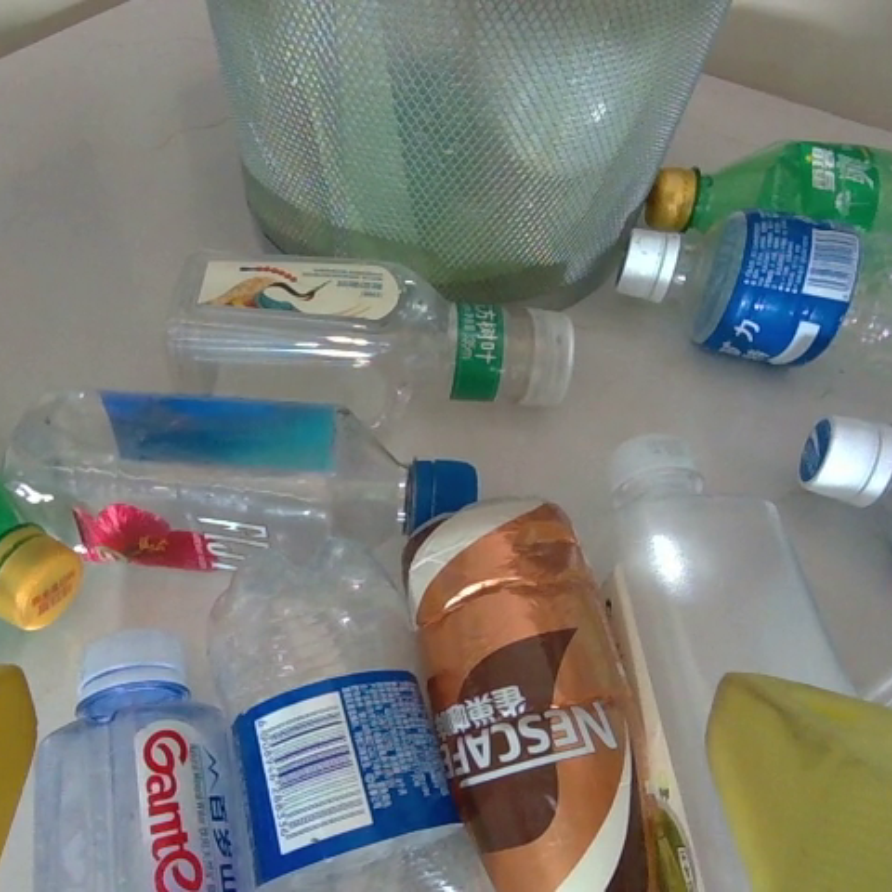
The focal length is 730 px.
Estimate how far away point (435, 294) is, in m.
0.296
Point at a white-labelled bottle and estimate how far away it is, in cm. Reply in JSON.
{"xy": [140, 809], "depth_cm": 18.0}
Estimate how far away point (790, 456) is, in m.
0.309
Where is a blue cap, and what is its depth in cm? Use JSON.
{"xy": [443, 484], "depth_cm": 25.3}
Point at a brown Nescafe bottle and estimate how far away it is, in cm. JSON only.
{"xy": [528, 695], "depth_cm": 19.1}
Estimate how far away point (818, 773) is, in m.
0.074
